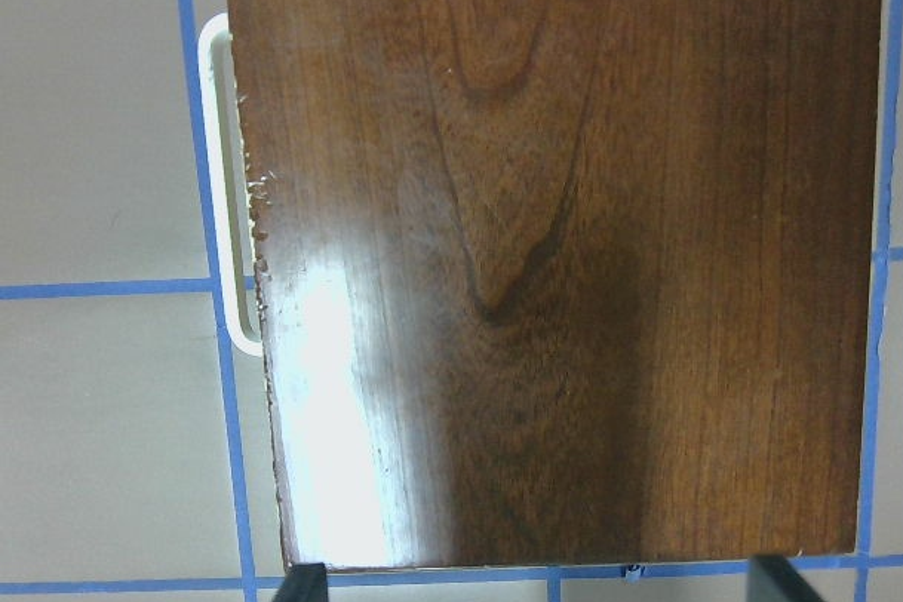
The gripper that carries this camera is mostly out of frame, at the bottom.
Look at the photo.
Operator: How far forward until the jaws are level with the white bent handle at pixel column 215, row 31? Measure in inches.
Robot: 7.4 inches.
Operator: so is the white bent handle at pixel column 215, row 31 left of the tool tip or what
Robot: Yes.
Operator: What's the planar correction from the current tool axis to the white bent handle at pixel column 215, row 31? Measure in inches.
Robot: Left by 5.5 inches; up by 7.0 inches.
